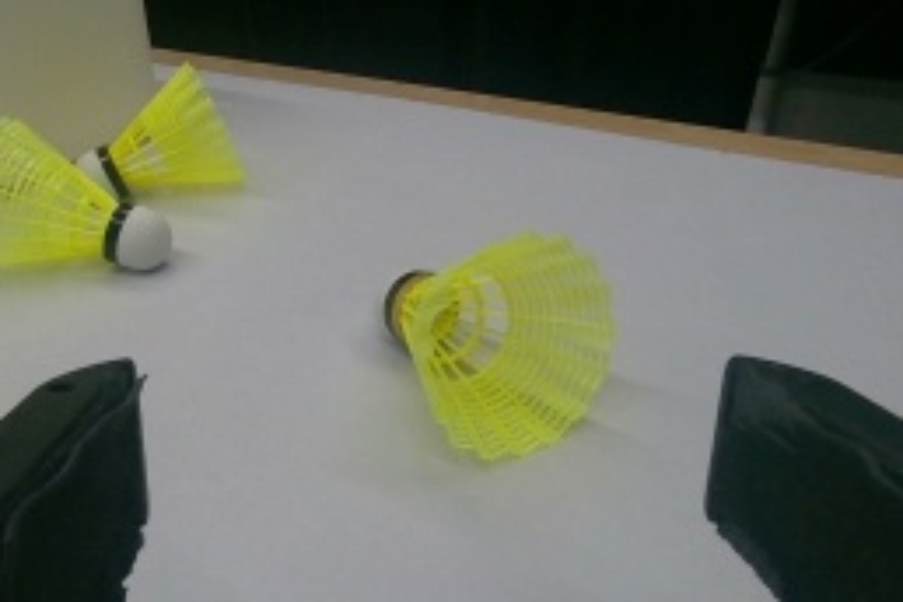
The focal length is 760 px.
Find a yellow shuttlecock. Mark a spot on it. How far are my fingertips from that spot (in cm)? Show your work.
Where the fingertips would meet: pixel (423, 394), depth ≈ 11.2 cm
Yellow shuttlecock: pixel (502, 323), depth ≈ 25.9 cm
Forward = object depth - fingertip depth = 25.9 - 11.2 = 14.7 cm
Right of the fingertips ≈ 3.9 cm
Down from the fingertips ≈ -1.5 cm
Distance = √(forward² + right² + down²) = √(14.7² + 3.9² + (-1.5)²) = 15.3 cm
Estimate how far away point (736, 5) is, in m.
1.441
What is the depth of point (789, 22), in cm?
145.8
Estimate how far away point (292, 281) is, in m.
0.312
